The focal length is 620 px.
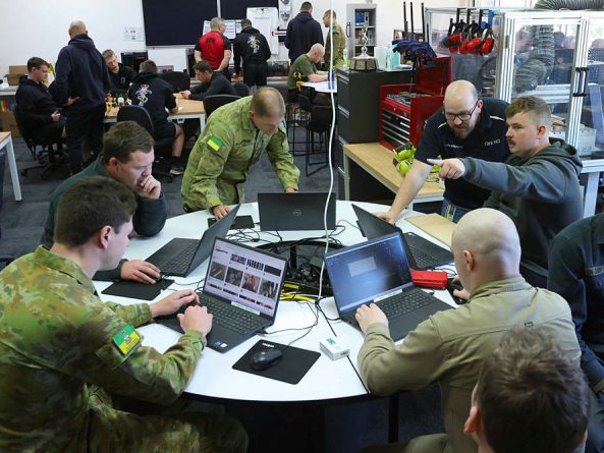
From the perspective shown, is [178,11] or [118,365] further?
[178,11]

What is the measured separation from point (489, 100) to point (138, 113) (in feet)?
11.9

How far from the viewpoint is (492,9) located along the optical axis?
403 cm

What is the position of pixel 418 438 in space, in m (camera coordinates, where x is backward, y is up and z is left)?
(-1.88, -0.64, -0.35)

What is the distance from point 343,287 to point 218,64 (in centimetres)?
735

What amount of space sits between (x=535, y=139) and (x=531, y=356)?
1.82 metres

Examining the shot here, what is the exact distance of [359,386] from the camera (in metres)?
1.81

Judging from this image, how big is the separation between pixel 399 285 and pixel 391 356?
2.11 feet

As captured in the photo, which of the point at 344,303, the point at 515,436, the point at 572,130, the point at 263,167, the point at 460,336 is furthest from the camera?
the point at 263,167

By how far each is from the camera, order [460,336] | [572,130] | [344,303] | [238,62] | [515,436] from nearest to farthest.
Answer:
1. [515,436]
2. [460,336]
3. [344,303]
4. [572,130]
5. [238,62]

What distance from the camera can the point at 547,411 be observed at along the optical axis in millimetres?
1036

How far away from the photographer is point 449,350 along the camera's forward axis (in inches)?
62.3

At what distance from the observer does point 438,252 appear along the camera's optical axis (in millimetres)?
2685

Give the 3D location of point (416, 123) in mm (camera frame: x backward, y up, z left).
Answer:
(-4002, 665, -737)

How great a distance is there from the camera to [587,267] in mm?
2134

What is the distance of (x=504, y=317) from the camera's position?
1568 millimetres

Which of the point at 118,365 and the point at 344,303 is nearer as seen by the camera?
the point at 118,365

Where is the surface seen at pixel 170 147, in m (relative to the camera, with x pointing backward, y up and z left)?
(-6.92, 0.87, 1.43)

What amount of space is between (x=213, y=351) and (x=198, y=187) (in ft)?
4.64

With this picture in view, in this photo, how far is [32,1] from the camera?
972cm

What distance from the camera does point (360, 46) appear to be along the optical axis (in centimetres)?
837

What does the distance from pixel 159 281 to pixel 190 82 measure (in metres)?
6.95

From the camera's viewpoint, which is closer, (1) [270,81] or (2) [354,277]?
(2) [354,277]
